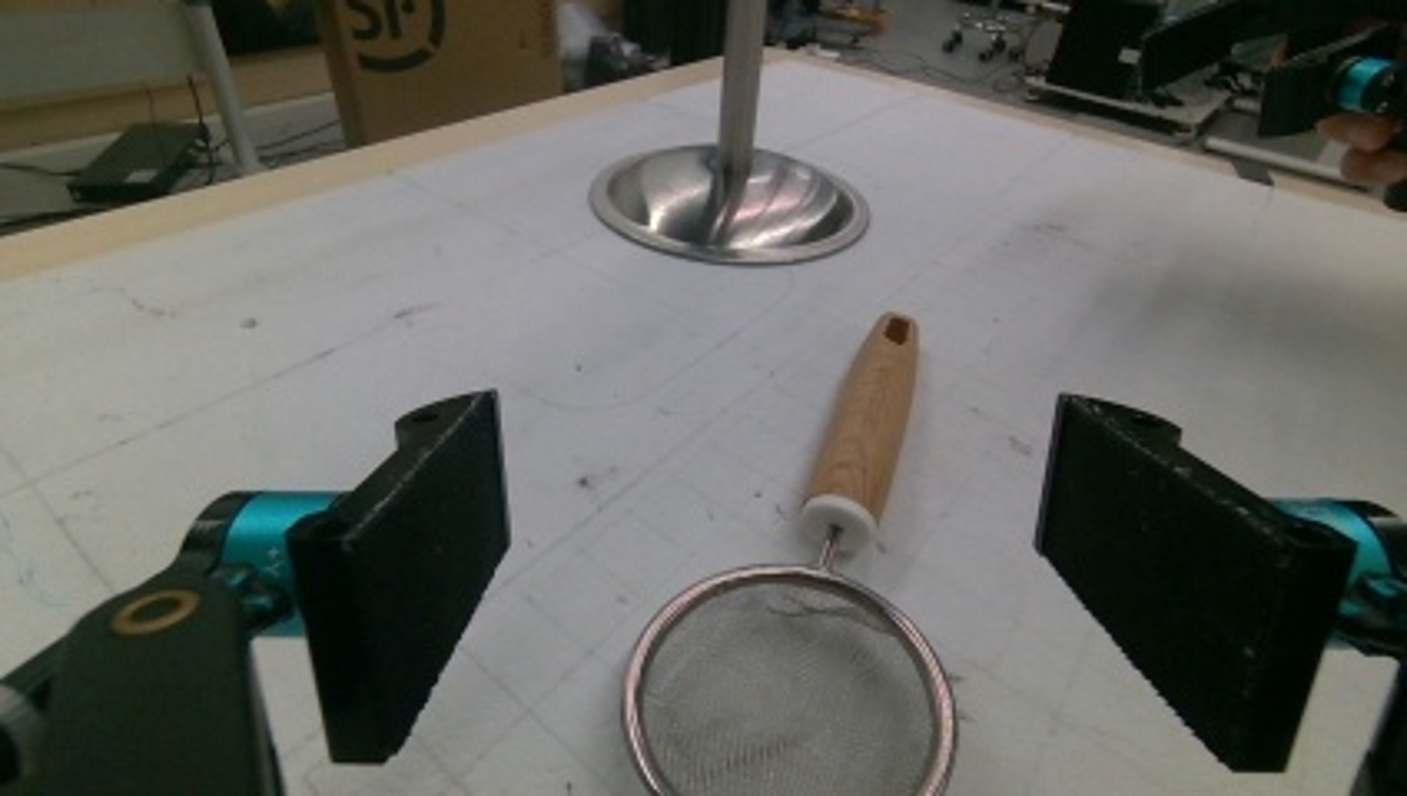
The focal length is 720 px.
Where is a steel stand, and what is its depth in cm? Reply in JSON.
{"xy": [731, 203], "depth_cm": 36.9}
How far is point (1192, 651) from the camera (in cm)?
7.2
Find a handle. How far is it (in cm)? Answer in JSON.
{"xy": [864, 426], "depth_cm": 21.9}
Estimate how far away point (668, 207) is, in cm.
36.3
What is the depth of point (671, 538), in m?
0.204
